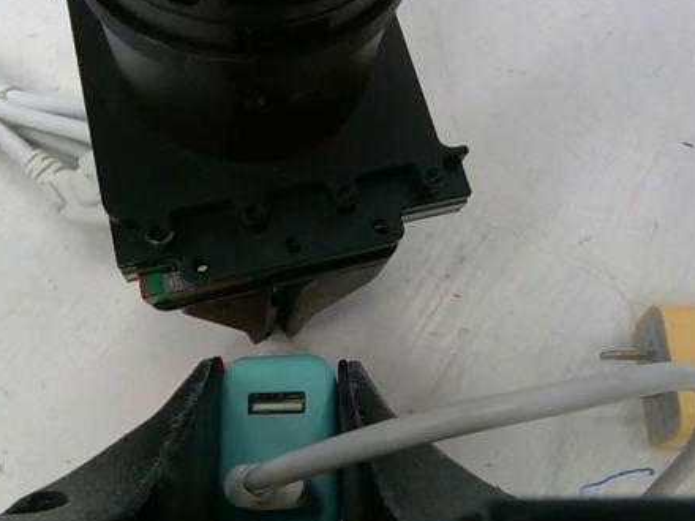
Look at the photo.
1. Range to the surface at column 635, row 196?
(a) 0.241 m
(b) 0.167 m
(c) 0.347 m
a
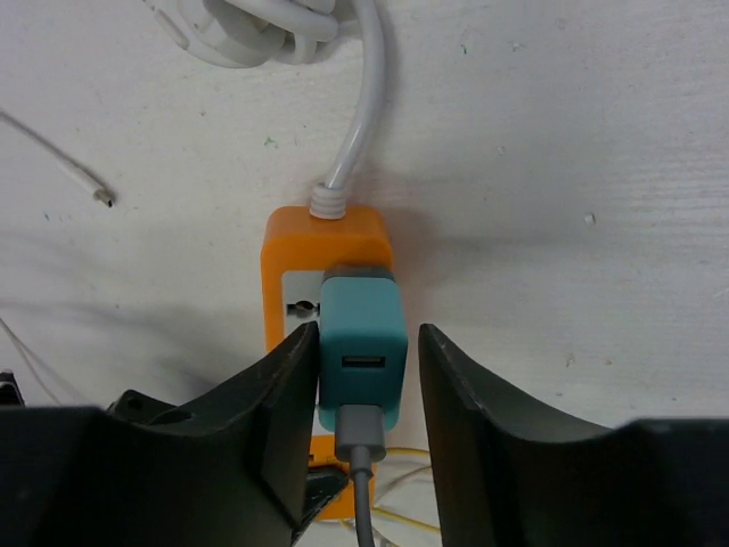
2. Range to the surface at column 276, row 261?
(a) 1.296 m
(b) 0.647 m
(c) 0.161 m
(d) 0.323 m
c
